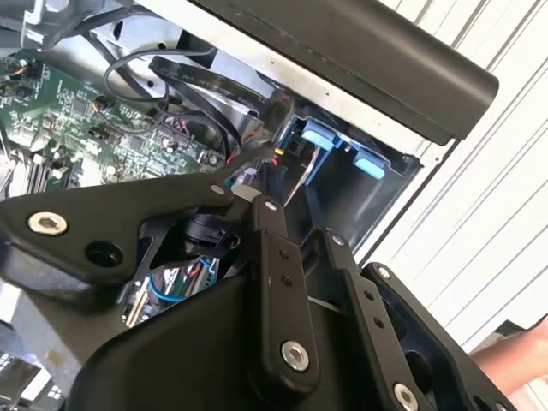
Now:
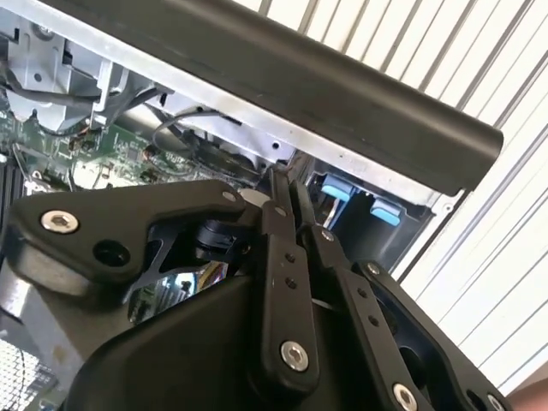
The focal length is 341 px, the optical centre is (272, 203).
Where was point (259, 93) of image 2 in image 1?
[238, 12]
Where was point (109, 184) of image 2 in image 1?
[51, 141]
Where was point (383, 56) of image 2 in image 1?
hidden
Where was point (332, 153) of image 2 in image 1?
[318, 90]
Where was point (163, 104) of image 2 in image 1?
[117, 38]
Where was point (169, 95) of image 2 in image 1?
[126, 25]
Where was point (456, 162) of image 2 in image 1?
[450, 107]
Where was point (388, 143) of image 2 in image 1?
[380, 81]
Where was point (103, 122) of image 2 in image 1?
[39, 40]
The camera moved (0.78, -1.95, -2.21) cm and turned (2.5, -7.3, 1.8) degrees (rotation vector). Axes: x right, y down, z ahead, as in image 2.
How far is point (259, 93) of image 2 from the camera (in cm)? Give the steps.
In image 1: (238, 12)
Lens distortion: small
Corrected for the turn = (238, 12) rotated by (-2.5, 7.3, -1.8) degrees = (276, 33)
Disparity in y = 33 - 93 = -60 px
Pixels from centre = 33 - 203 = -170 px
Depth = (focal length × move down - pixels from centre × move ahead) / disparity = (341 × (-1.95) - (-170) × (-2.21)) / (-60) = (-664.95 - 375.7) / (-60) = -1040.65 / (-60) = 17.3 cm
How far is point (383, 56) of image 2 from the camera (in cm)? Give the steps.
In image 1: hidden, so can't triangulate
Depth by eye ≈ 29.3 cm
